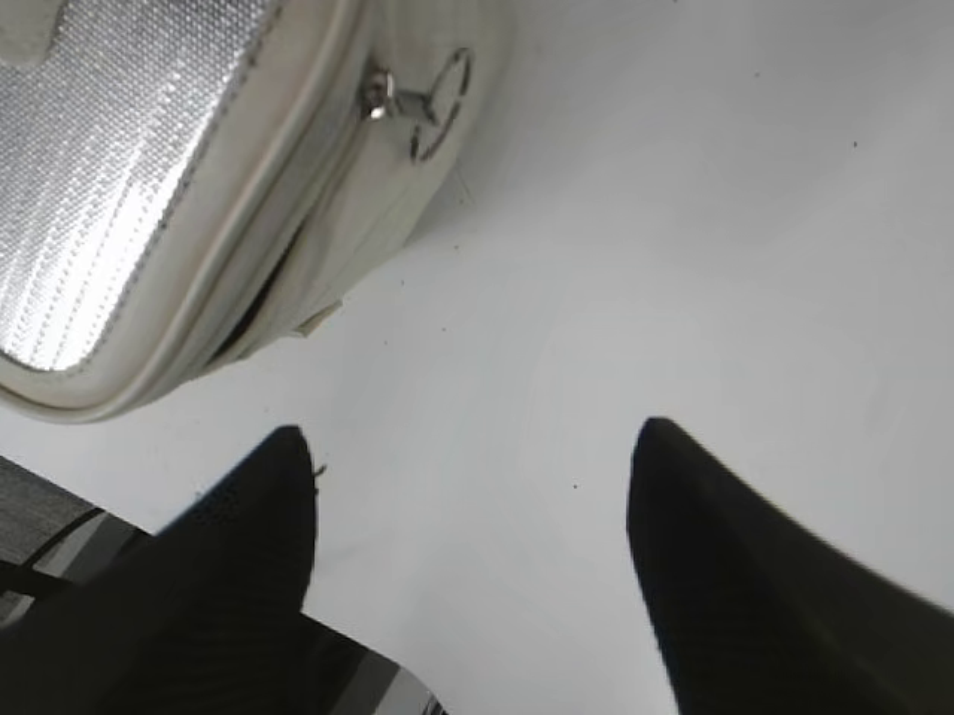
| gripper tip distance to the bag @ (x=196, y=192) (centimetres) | 7.9 |
